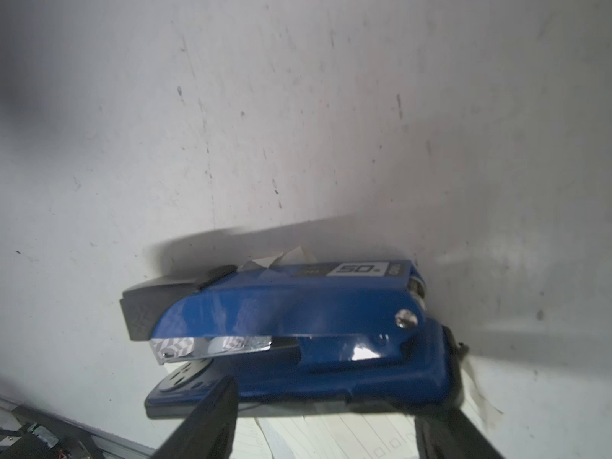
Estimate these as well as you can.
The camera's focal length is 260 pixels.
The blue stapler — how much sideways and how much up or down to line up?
Right 0.1 cm, up 2.4 cm.
